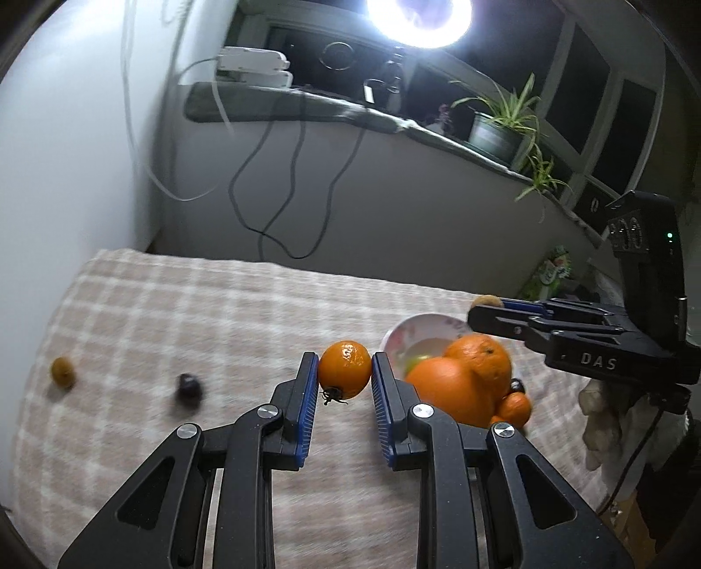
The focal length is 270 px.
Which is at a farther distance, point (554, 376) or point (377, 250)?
point (377, 250)

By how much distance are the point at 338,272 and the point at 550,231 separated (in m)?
0.736

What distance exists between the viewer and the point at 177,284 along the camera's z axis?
0.244m

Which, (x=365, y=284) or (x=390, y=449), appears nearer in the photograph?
(x=390, y=449)

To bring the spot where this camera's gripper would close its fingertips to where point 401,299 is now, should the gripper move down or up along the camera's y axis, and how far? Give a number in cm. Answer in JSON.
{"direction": "up", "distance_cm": 2.4}

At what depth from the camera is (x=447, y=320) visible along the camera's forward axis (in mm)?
282

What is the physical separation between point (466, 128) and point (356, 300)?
1.239 m

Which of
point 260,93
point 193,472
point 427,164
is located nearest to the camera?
point 193,472

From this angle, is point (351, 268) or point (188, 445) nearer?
point (188, 445)

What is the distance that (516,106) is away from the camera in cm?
49.2

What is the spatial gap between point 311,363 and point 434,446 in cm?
6.2

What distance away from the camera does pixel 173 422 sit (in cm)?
15.1

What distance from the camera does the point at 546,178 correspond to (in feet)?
1.456

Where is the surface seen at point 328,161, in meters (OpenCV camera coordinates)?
(-0.032, -0.249, 0.477)

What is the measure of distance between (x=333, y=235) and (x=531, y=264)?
729 mm

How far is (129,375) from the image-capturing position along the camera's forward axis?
160 millimetres

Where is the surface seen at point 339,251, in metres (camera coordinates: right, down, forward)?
(-0.015, -0.096, 0.646)

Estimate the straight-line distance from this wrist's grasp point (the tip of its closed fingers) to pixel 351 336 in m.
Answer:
0.140

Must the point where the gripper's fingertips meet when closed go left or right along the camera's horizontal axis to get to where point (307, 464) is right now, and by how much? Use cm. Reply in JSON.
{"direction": "left", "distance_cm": 2.7}

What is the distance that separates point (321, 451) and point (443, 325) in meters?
0.182

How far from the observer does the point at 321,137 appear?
0.441 meters

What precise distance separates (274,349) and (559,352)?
21.5cm

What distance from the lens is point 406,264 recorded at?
710 mm

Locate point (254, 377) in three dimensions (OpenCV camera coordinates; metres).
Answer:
(-0.074, 0.071, 0.205)

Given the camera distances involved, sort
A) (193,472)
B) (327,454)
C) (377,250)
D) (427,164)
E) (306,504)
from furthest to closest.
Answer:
(377,250), (427,164), (327,454), (306,504), (193,472)

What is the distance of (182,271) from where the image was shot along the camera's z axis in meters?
0.259

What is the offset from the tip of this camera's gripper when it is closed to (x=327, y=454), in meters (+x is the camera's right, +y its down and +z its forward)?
(-0.014, 0.087, 0.044)
